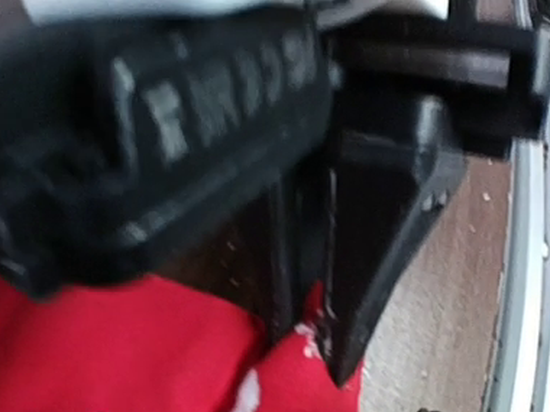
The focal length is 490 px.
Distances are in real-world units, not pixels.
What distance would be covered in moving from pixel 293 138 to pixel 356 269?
0.191 ft

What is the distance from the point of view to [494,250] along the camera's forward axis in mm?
210

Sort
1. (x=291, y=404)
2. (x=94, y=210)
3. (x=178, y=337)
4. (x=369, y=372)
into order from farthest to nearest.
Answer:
(x=369, y=372) > (x=178, y=337) > (x=291, y=404) > (x=94, y=210)

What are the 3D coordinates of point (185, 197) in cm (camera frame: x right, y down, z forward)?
(-0.9, -0.1, 4.7)

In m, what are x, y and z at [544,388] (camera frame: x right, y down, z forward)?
(0.115, 0.078, 0.176)

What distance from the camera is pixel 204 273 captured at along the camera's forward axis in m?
0.171

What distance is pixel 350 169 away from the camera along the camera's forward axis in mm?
102

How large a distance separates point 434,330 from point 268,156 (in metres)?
0.148

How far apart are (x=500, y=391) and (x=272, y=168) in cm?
16.4

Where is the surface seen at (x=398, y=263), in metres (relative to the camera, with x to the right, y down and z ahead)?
(0.029, 0.014, 0.113)

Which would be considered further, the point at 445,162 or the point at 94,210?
the point at 445,162

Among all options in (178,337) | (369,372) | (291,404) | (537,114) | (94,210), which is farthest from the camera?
(369,372)

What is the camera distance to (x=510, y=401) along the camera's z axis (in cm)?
17.0

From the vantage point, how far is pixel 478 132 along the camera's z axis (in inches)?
4.24

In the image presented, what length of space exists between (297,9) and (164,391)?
115 mm

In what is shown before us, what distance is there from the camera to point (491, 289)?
0.649ft

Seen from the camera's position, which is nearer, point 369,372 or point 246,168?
point 246,168

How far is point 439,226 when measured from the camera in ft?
0.687

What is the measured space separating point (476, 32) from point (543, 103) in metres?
0.020

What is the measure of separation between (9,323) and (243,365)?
0.074 meters

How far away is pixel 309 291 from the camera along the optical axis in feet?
0.477

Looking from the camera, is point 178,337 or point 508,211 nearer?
point 178,337

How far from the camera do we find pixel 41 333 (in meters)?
0.133
